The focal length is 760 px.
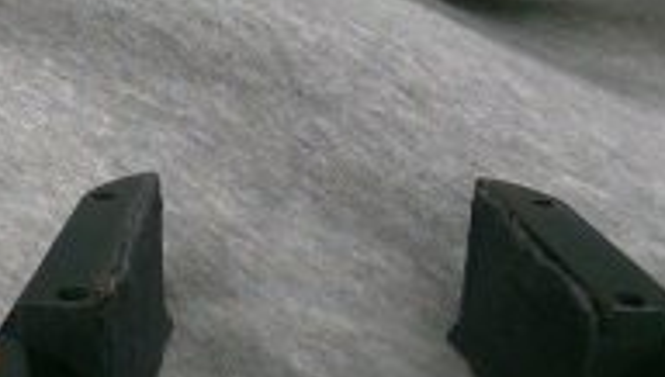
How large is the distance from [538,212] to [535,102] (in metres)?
0.034

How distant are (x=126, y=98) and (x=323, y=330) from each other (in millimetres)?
46

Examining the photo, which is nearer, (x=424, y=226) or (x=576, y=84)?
(x=424, y=226)

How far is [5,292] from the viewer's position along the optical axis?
0.299ft

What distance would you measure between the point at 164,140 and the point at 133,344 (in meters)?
0.039

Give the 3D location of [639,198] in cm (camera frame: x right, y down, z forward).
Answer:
(4.2, 0.2, 11.0)

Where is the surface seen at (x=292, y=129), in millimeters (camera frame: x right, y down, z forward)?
(-6, -8, 107)

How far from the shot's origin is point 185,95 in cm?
11.0

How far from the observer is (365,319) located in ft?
0.316

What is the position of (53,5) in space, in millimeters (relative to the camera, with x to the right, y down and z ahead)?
(-43, -28, 113)

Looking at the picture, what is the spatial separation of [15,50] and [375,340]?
0.230 feet

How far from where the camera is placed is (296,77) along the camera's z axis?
110 millimetres

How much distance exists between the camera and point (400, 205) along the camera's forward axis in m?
0.104

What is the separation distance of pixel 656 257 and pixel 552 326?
3.5 cm

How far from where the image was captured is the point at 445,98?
0.112m

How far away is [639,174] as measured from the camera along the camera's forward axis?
0.113 meters

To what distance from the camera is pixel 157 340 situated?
0.086 meters

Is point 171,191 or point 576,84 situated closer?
point 171,191

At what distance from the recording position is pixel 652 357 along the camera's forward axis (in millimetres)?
71
